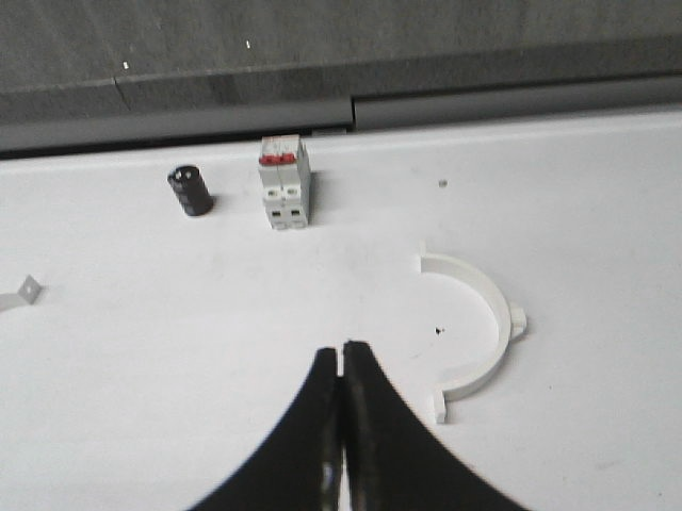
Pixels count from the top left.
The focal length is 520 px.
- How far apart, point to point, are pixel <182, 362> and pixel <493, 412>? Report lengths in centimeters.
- Best guess: 23.8 centimeters.
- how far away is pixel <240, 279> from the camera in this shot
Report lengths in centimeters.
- About 46.6 centimeters from the camera.
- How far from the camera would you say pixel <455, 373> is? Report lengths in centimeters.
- 38.7 centimeters from the camera.
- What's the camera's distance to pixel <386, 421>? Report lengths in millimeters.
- Its depth is about 81 millimeters.
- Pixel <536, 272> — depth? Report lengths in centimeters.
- The camera is 43.6 centimeters from pixel <536, 272>.
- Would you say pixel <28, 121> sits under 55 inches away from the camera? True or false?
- true
